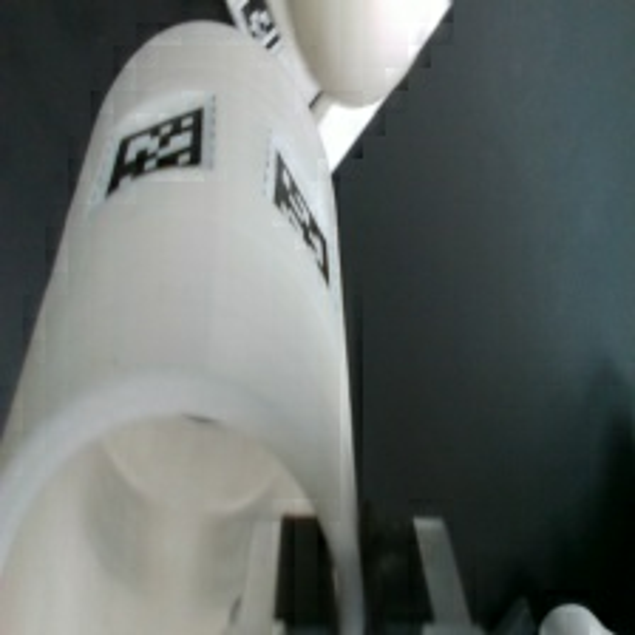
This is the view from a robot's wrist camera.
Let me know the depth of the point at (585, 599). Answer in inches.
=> 19.9
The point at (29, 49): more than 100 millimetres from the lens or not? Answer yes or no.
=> Yes.
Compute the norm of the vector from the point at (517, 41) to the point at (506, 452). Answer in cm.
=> 21.1
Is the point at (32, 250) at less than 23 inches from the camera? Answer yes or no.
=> Yes.
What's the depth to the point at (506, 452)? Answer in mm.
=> 428
